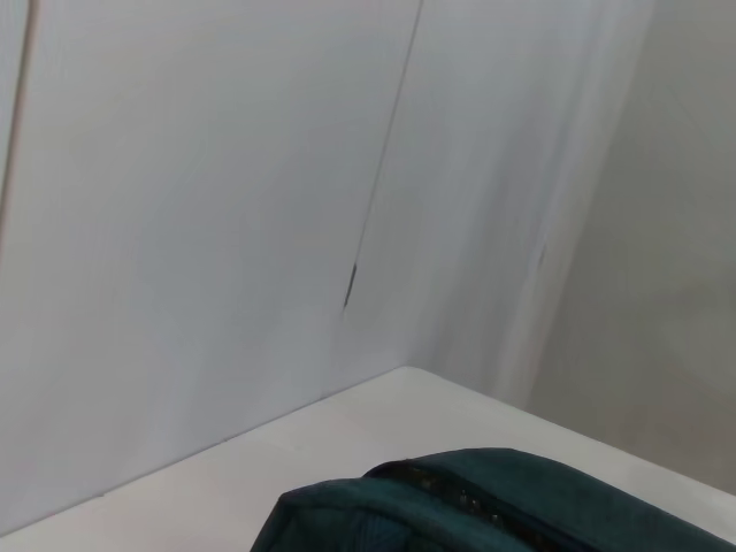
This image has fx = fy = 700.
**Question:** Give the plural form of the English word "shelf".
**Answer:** Shelves

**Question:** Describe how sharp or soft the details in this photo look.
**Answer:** The image looks a little soft, with fine details smoothed over.

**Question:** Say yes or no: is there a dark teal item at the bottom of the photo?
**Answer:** Yes, there is.

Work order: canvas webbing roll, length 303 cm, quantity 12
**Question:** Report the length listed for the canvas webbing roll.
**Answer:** The listed length is 303 cm.

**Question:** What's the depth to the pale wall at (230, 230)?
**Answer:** Approximately 486 millimetres.

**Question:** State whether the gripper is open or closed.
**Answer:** I can't tell, because no gripper fingers or jaws can be clearly made out in the photo.

